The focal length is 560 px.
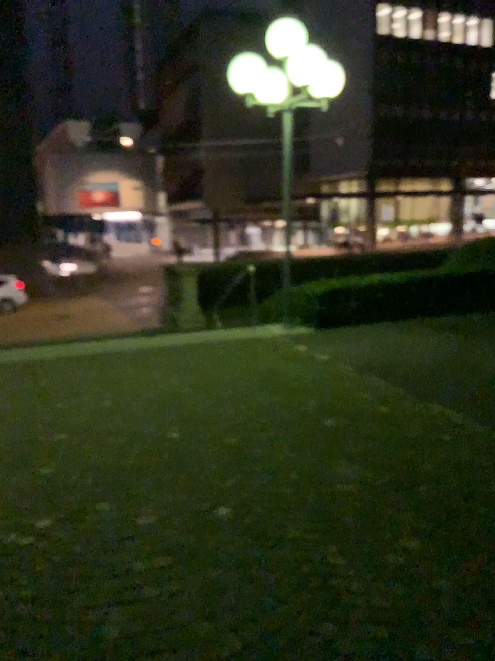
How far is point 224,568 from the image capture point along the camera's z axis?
8.36ft

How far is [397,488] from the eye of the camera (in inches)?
128

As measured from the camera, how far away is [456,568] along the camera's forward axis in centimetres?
250

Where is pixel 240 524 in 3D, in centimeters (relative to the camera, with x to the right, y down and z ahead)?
(-3, 105, 292)

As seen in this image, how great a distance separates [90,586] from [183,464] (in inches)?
50.5

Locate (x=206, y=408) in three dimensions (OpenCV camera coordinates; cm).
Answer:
(-35, 73, 484)

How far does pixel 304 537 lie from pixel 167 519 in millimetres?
742

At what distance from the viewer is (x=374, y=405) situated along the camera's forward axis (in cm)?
473

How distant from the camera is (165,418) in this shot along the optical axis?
4.60 meters

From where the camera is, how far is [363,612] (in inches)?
88.2

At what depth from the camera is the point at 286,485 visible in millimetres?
3330

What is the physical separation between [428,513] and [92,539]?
1.74 meters

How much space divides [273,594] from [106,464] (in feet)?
5.63

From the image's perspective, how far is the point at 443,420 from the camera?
14.2 ft

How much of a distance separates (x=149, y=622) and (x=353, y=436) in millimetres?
2210

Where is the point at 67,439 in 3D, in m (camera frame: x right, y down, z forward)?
(-1.34, 0.86, 4.17)

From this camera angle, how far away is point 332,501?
10.2 ft
